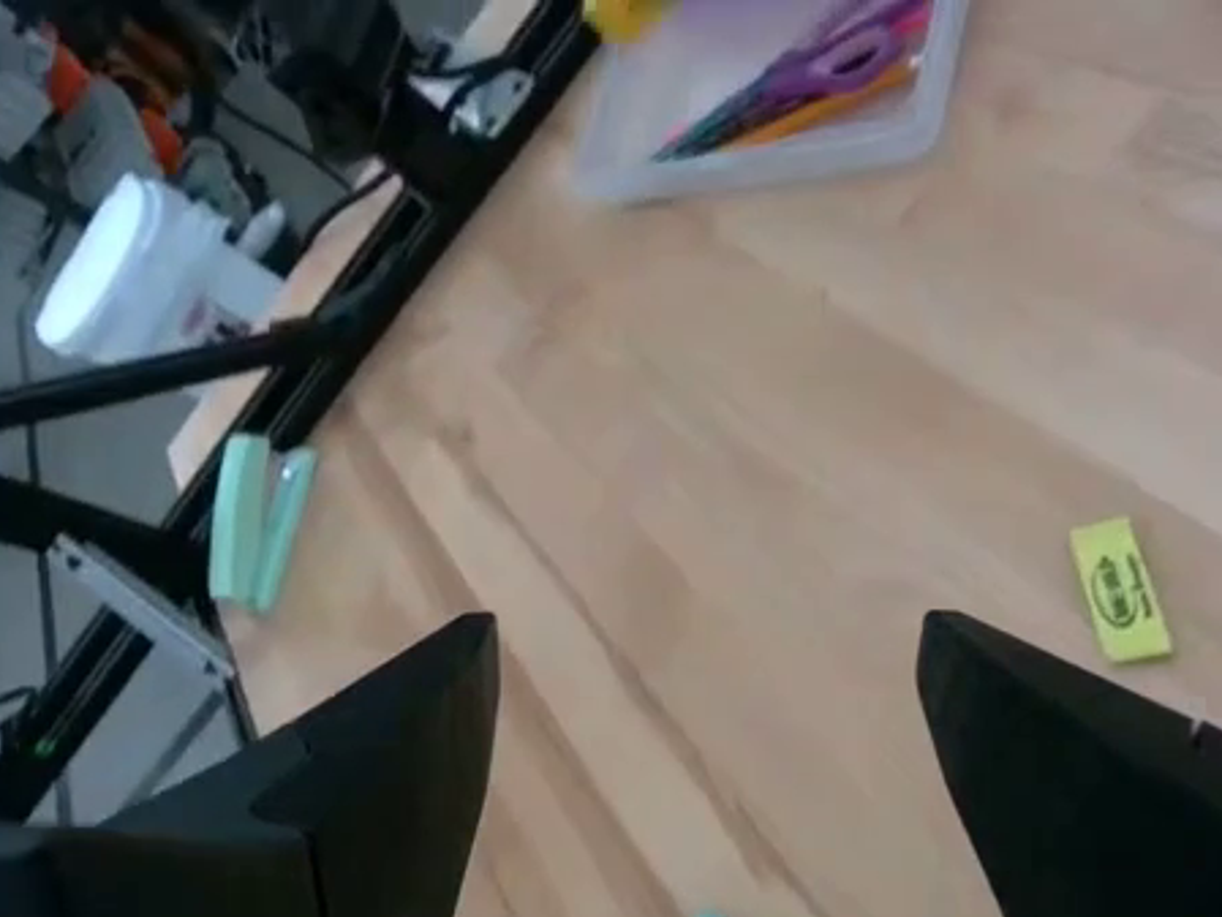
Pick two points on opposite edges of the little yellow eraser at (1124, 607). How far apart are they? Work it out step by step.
True span ≈ 4.7 cm
Edges: (1100, 525), (1140, 660)
Span in the image = √((1140 - 1100)² + (660 - 525)²) = 141 px
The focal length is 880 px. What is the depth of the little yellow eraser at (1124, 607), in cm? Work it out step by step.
Depth = focal length · true span / span in the image = 880 · 4.7 / 141 = 29.3 cm
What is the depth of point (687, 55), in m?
0.53
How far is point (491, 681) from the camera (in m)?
0.10
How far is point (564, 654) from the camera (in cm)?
43.4
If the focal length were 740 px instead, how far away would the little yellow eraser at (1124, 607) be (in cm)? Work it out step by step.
Depth = focal length · true span / span in the image = 740 · 4.7 / 141 = 24.7 cm
